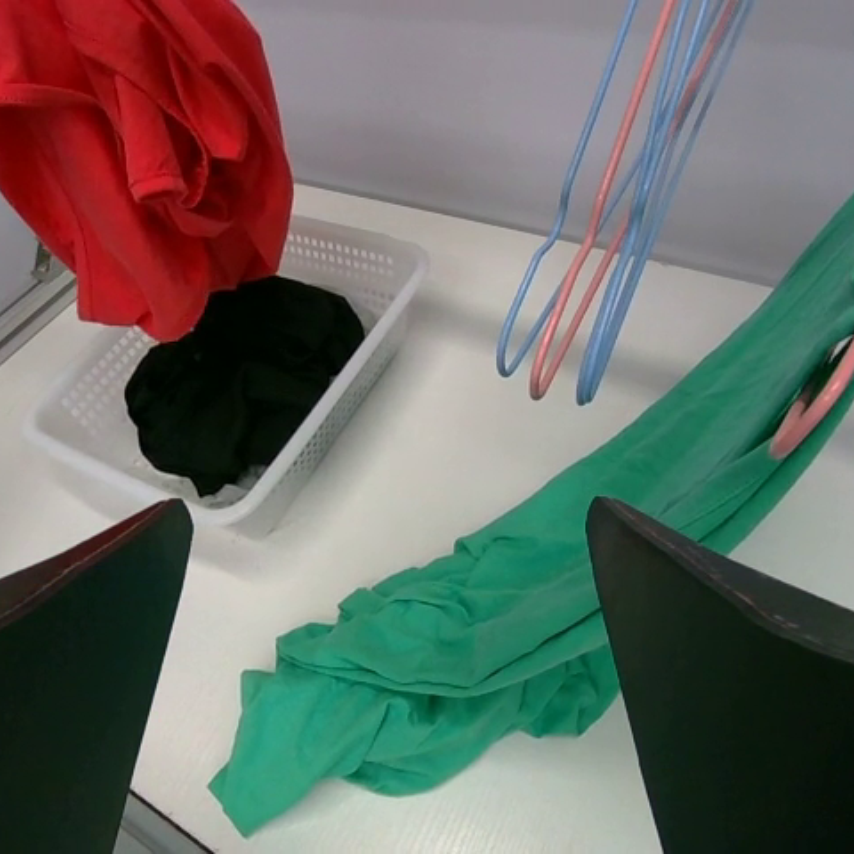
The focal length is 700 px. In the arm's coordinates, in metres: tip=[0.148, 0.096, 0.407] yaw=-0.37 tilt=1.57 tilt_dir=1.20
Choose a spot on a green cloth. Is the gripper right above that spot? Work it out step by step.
Green cloth: pixel (474, 648)
Going straight down, the gripper lands at: (476, 844)
Offset right in the image: about 0.011 m
Offset up in the image: about 0.079 m
Image right, in the arm's axes = (cos(yaw), sin(yaw)) = (cos(-0.37), sin(-0.37)) = (0.932, -0.362)
Image up, in the arm's axes = (-sin(yaw), cos(yaw)) = (0.362, 0.932)
Move = offset right * image right + offset up * image up = 0.011 * (0.932, -0.362) + 0.079 * (0.362, 0.932) = (0.039, 0.070) m
Target = tip + move = (0.148, 0.096) + (0.039, 0.070) = (0.187, 0.166) m
Length of the move = sqrt(0.039^2 + 0.070^2) = 0.080 m
Lined up (within 0.02 m)? 0.080 >= 0.02, so no
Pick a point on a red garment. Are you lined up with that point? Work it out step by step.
Red garment: pixel (123, 116)
Going straight down, the gripper lands at: (476, 844)
Offset right in the image: about -0.155 m
Offset up in the image: about 0.297 m
Image right, in the arm's axes = (cos(yaw), sin(yaw)) = (cos(-0.37), sin(-0.37)) = (0.932, -0.362)
Image up, in the arm's axes = (-sin(yaw), cos(yaw)) = (0.362, 0.932)
Move = offset right * image right + offset up * image up = -0.155 * (0.932, -0.362) + 0.297 * (0.362, 0.932) = (-0.037, 0.333) m
Target = tip + move = (0.148, 0.096) + (-0.037, 0.333) = (0.111, 0.429) m
Length of the move = sqrt((-0.037)^2 + 0.333^2) = 0.335 m
Lined up (within 0.02 m)? 0.335 >= 0.02, so no
